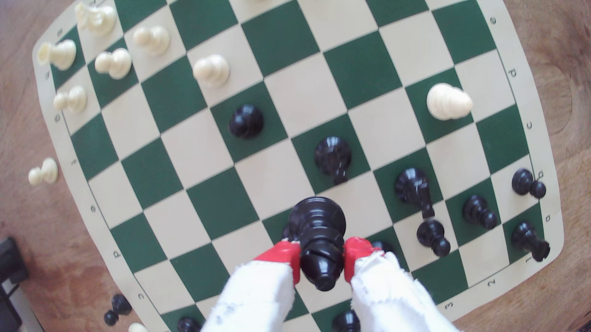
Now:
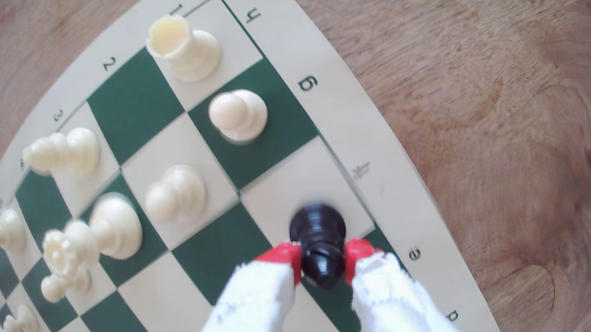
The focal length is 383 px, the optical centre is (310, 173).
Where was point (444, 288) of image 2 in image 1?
[507, 57]
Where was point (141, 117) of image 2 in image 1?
out of view
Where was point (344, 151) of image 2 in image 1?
out of view
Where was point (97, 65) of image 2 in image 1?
out of view
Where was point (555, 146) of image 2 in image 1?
[564, 14]
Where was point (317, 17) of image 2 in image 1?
out of view
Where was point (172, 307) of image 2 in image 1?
[338, 21]
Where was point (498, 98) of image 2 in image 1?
out of view
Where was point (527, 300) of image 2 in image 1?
[554, 97]
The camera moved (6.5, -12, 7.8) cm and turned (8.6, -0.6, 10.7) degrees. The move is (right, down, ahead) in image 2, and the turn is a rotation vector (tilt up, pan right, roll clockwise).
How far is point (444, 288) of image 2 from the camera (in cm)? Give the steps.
Same point in image 1: (507, 57)
Lens distortion: too large to triangulate
Depth: about 14.7 cm
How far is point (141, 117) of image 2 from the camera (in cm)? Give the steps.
Same point in image 1: out of view, so can't triangulate
Depth: about 14.2 cm
